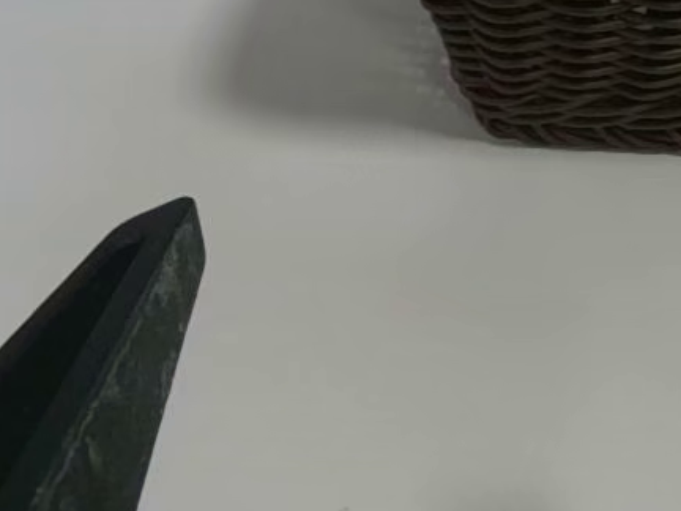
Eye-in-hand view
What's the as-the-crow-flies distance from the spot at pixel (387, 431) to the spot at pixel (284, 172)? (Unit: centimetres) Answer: about 10.8 cm
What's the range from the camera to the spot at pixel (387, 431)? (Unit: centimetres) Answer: about 25.7 cm
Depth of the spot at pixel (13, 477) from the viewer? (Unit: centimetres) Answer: about 8.0 cm
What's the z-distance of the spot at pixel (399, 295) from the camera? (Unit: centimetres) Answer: about 28.9 cm
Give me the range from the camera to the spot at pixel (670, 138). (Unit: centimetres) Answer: about 31.6 cm
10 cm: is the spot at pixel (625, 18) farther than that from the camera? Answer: yes
